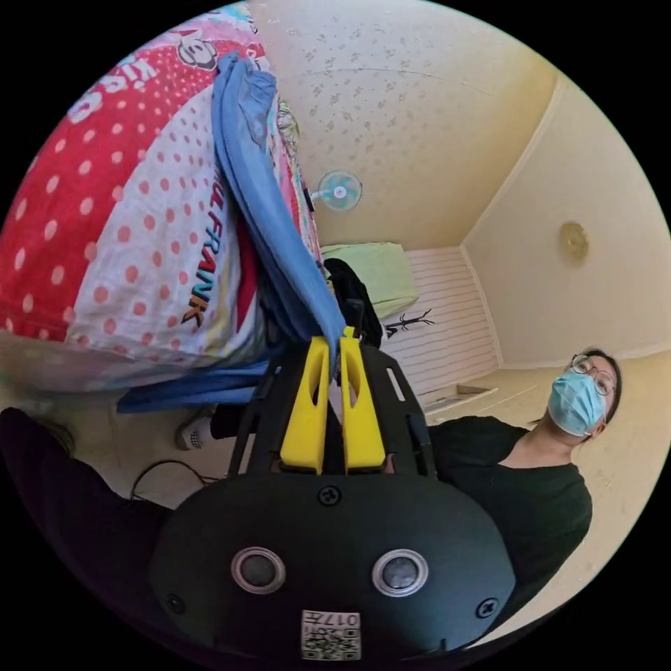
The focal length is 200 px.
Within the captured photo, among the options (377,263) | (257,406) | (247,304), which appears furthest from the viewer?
(377,263)

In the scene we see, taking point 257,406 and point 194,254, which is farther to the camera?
point 194,254

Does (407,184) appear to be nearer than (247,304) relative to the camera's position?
No

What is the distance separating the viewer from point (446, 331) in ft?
8.067

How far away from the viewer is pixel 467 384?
217.3cm

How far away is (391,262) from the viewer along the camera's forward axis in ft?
7.479

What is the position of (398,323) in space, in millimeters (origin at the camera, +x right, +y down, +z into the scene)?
(731, -254, 2384)

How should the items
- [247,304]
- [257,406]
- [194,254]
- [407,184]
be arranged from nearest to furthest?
[257,406], [194,254], [247,304], [407,184]

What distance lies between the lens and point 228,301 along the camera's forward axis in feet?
0.516

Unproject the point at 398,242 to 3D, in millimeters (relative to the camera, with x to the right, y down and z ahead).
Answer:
(788, -1348, 2382)

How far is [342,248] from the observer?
223.3 cm

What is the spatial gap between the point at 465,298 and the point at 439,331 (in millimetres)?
663

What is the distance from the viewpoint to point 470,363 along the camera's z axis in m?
2.369

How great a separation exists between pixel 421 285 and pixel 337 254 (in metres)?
1.242

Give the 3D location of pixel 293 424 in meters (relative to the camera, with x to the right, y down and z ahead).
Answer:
(-0.018, 0.031, 0.072)

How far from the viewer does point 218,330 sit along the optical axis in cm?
15.4

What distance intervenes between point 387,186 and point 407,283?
3.777ft

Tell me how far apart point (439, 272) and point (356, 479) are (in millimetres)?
3081

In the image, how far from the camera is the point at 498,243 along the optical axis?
1.787 metres

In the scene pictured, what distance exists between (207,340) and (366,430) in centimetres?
14.7

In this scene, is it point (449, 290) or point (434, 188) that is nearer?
point (434, 188)

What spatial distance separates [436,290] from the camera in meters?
2.528

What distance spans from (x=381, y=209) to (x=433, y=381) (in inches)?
85.07
